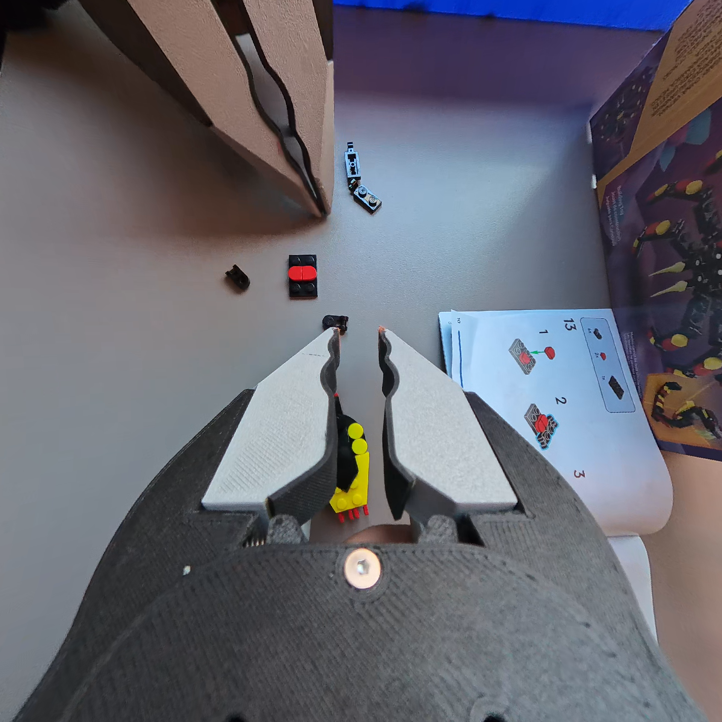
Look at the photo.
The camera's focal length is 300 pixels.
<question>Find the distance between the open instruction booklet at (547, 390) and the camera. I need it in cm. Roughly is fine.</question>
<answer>It's roughly 16 cm from the lens.</answer>
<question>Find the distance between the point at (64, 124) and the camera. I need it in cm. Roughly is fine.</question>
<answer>It's roughly 18 cm from the lens.</answer>
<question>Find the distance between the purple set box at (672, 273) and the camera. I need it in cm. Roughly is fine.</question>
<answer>It's roughly 14 cm from the lens.</answer>
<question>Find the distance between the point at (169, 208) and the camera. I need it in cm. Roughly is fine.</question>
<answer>It's roughly 18 cm from the lens.</answer>
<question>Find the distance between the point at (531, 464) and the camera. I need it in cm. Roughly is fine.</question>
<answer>It's roughly 7 cm from the lens.</answer>
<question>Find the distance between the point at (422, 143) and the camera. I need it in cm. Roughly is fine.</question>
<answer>It's roughly 19 cm from the lens.</answer>
